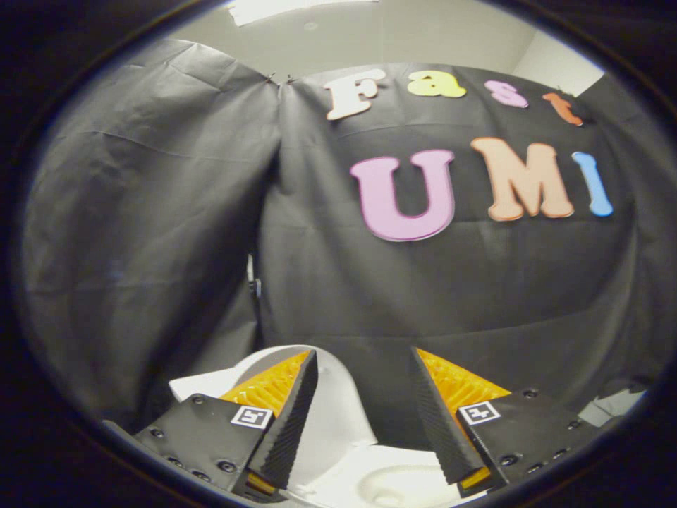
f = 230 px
3D dist the point at (x=200, y=336) to the point at (x=283, y=232) (mm) = 423
depth at the point at (x=283, y=232) (mm) = 695
the point at (x=310, y=269) or the point at (x=200, y=336) farther away = point at (x=310, y=269)
the point at (x=374, y=353) camera depth (mm) = 581
